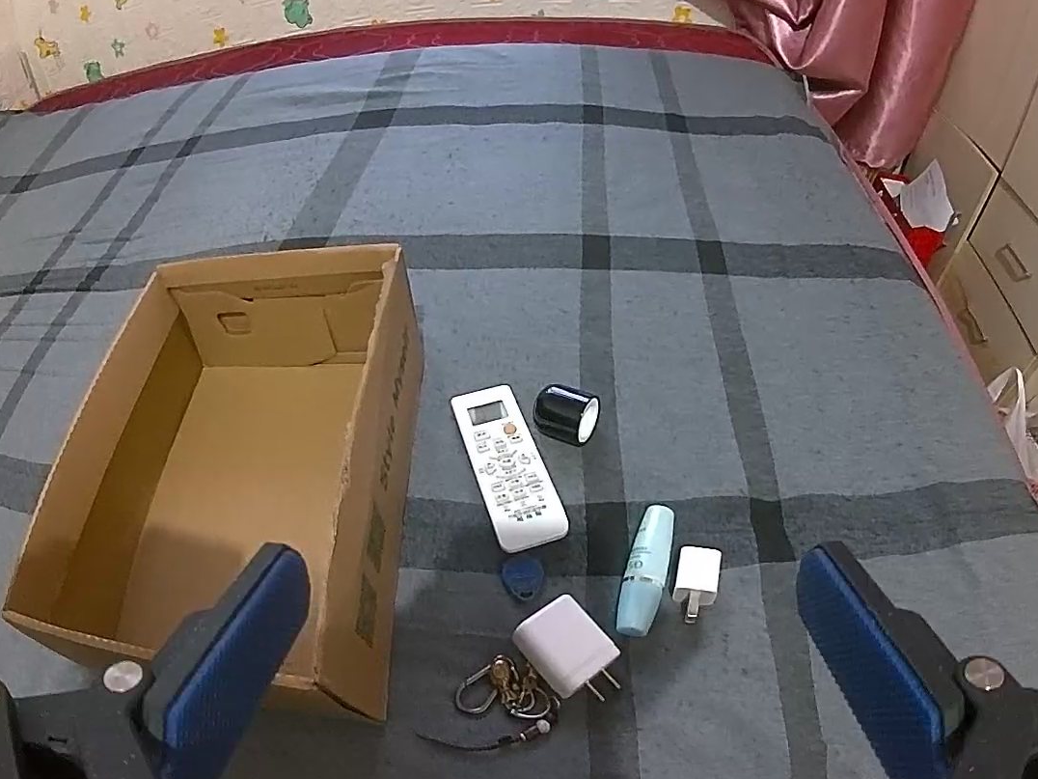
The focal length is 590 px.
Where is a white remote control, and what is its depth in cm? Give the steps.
Location: (522, 501)
Opposite edges: (477, 479), (539, 456)
Apparent size = √((539 − 477)² + (479 − 456)²) = 66 px
Physical size ≈ 4.6 cm
Distance = focal length × physical size ÷ apparent size = 590 × 4.6 ÷ 66 = 41.1 cm
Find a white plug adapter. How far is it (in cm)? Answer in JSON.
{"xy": [559, 636], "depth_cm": 31.7}
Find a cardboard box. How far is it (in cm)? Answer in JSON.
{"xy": [249, 409], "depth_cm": 44.3}
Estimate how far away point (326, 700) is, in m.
0.234
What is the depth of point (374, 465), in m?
0.317
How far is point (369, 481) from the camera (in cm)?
30.5
